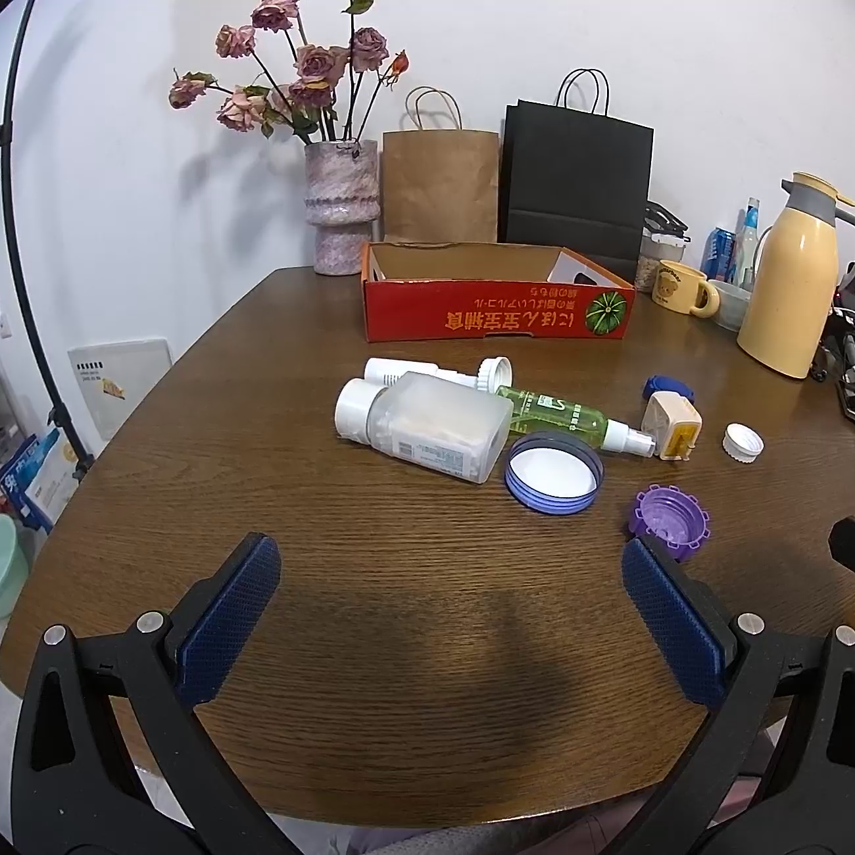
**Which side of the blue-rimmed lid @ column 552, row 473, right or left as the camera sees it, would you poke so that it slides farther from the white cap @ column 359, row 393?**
left

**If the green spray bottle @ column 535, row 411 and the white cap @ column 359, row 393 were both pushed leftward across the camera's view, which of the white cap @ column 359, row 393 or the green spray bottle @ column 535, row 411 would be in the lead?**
the white cap

